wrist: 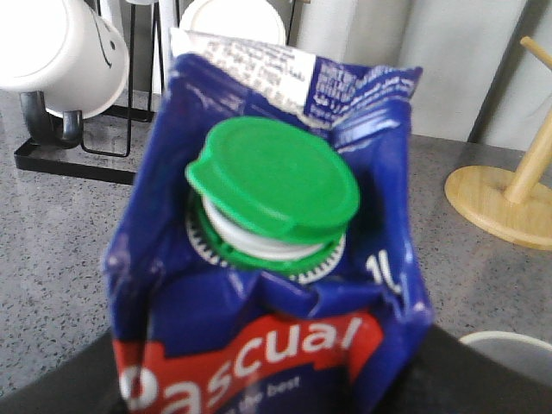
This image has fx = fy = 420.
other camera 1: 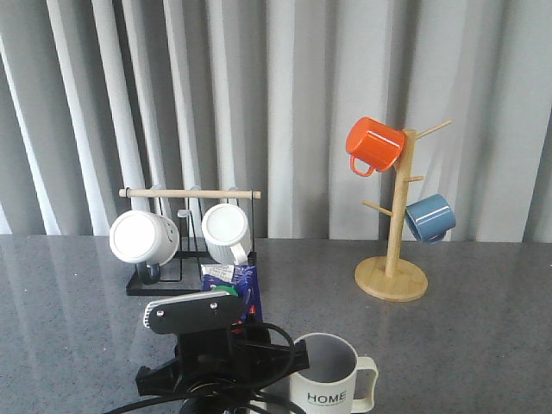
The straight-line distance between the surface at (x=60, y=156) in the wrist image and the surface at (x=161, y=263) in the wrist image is 39.9cm.
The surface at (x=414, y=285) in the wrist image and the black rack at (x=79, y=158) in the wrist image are 41.1cm apart.
